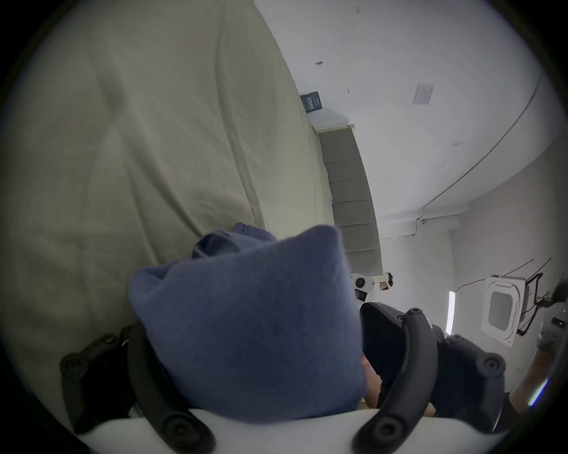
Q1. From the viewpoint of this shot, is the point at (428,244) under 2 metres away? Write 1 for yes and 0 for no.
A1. 0

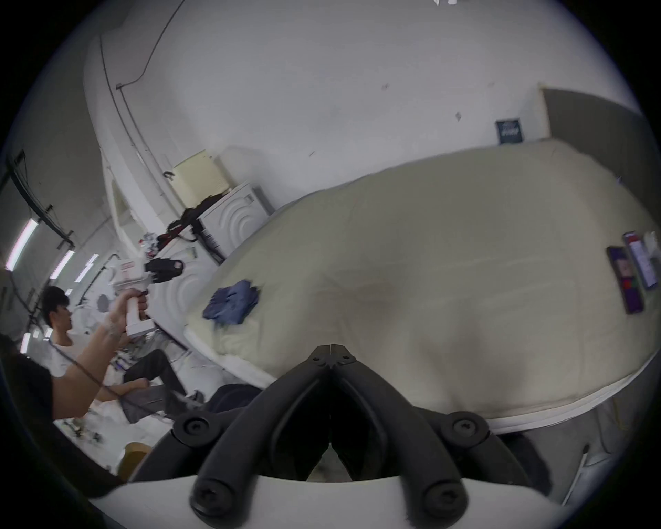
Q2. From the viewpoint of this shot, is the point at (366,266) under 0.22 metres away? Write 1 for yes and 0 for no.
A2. 0

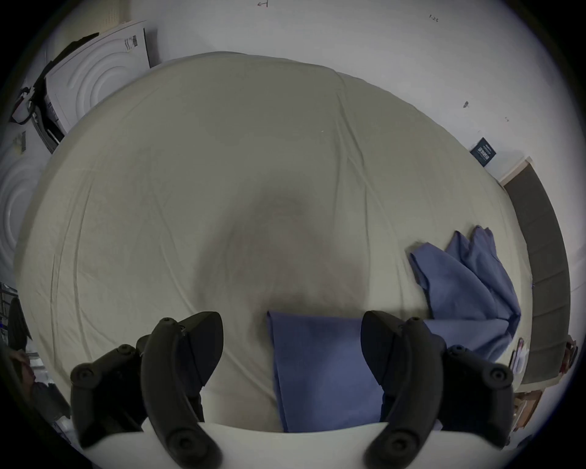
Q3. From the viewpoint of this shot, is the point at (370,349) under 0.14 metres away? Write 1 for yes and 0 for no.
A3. 1

